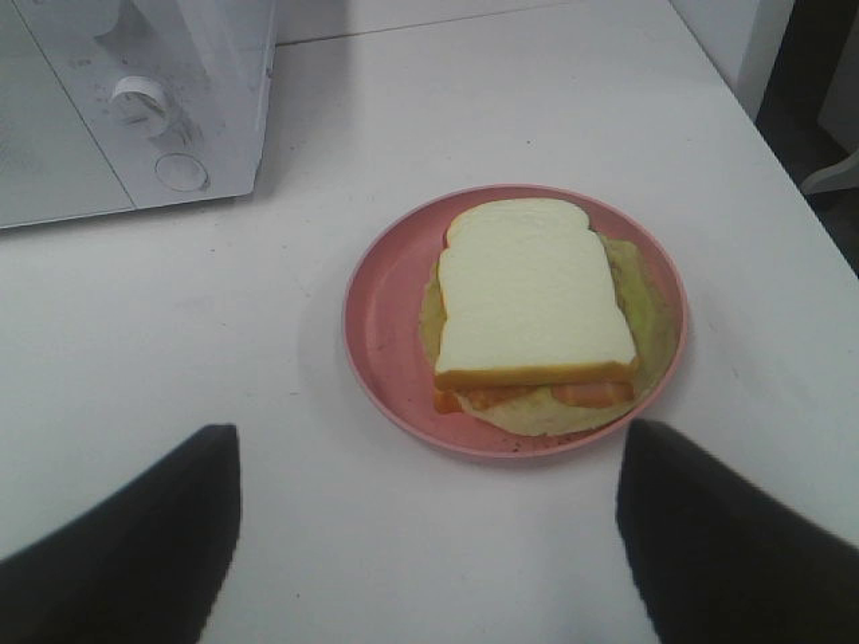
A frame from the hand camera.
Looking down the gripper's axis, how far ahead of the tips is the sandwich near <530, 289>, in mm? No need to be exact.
Approximately 266 millimetres.
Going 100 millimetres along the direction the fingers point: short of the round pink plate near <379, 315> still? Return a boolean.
True
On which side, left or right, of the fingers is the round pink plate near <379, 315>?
Left.
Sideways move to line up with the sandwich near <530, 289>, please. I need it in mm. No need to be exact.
65 millimetres right.
